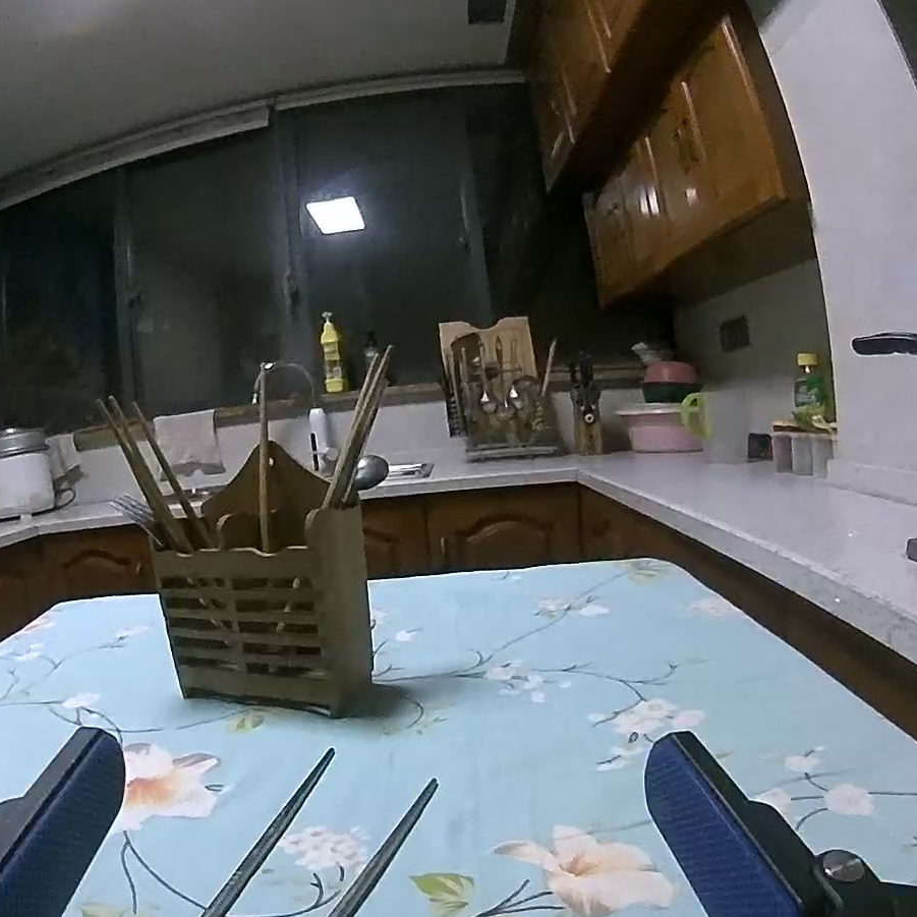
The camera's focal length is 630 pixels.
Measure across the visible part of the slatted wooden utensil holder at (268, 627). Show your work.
Actual span: about 18.5 cm
Opposite edges: (250, 457), (270, 701)
Apparent span = sqrt((270 - 250)^2 + (701 - 457)^2) = 245 px
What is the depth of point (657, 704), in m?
0.359
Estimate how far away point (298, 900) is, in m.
0.231
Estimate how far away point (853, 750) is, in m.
0.257
